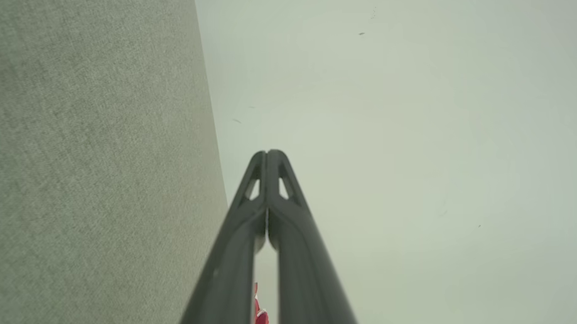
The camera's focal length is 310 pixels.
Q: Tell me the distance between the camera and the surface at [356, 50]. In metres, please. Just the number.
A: 0.419
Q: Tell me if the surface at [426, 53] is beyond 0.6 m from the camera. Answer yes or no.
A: no
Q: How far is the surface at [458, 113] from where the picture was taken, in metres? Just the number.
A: 0.436
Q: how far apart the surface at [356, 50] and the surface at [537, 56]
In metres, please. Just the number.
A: 0.238
